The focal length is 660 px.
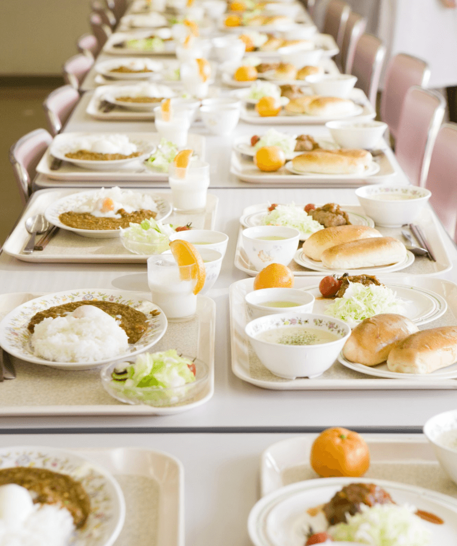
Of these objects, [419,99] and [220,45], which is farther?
[220,45]

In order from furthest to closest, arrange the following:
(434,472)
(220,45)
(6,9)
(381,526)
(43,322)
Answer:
(6,9) → (220,45) → (43,322) → (434,472) → (381,526)

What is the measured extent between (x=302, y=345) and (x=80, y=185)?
1.17 meters

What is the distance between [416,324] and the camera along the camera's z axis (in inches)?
46.6

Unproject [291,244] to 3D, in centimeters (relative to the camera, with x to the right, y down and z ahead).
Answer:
(13, -6, 139)

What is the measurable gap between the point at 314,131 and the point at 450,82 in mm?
4099

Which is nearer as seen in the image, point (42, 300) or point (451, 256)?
point (42, 300)

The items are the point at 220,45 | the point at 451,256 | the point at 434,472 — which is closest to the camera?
the point at 434,472

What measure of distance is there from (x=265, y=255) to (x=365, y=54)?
105 inches

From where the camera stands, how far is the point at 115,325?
1.08 m

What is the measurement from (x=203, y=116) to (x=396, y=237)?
1088 mm

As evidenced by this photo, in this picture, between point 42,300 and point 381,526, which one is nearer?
point 381,526

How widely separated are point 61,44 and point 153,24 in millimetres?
3230

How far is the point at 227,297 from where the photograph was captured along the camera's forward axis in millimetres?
1336

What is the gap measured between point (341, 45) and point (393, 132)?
1662mm

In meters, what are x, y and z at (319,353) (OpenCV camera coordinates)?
(0.13, 0.12, 0.98)

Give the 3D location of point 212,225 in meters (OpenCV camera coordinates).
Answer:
(-0.04, -0.12, 1.66)

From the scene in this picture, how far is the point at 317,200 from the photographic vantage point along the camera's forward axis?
1.83 m

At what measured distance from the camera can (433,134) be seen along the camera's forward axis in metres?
2.52

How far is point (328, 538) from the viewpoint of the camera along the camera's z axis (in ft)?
2.25

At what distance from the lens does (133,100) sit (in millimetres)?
2730

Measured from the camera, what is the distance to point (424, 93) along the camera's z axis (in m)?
2.61

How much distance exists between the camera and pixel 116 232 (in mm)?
1578
